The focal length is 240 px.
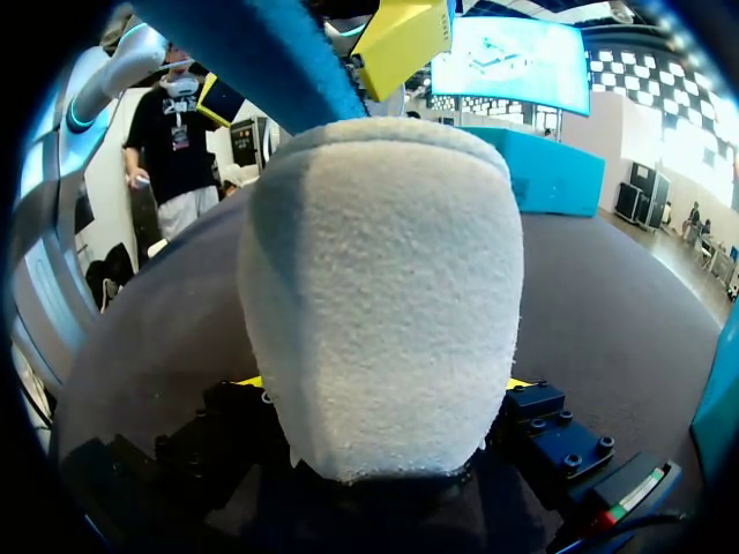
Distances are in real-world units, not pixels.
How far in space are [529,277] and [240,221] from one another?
0.461 metres

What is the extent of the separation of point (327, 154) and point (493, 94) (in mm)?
1639

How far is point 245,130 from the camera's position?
349.6 cm

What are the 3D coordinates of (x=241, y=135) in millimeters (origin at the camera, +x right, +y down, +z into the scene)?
(-2846, -2933, 3528)

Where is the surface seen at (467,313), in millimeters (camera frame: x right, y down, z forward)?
(17, 6, 48)

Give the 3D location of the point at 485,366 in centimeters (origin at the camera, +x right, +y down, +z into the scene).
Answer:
(2.3, 1.9, 5.1)

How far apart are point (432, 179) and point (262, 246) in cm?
3.6

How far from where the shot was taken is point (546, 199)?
0.353 metres

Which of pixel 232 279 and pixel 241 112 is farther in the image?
pixel 241 112

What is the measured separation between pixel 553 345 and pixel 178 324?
12.38 inches

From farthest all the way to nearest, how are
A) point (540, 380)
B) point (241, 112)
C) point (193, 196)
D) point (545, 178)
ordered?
point (241, 112) → point (193, 196) → point (545, 178) → point (540, 380)

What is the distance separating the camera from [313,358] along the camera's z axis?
4.6 cm

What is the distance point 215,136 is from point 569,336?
5.123 meters

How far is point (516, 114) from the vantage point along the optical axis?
3.332 m

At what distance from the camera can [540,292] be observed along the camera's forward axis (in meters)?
0.187

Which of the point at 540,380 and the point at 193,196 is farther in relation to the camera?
the point at 193,196

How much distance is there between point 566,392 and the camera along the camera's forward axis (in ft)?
0.352

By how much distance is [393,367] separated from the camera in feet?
0.152

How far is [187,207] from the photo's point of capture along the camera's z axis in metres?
0.670

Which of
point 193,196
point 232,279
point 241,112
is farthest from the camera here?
point 241,112

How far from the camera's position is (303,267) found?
4.4 centimetres

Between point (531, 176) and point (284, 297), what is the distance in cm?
42.6

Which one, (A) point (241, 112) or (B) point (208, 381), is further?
(A) point (241, 112)
